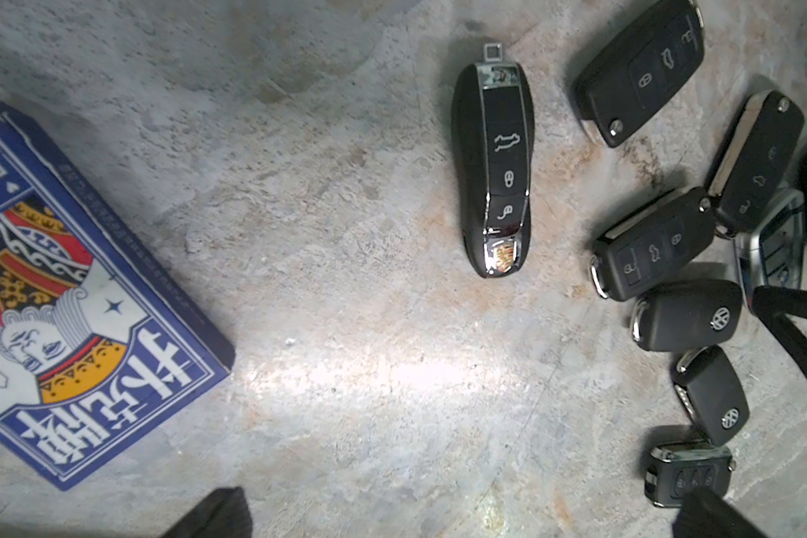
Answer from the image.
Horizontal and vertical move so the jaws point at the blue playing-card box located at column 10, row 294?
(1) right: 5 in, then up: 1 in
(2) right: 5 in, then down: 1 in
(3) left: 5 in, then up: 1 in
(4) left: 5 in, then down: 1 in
3
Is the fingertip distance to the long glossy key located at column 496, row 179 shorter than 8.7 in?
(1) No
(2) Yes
2
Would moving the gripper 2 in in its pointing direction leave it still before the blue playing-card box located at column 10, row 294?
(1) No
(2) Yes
1
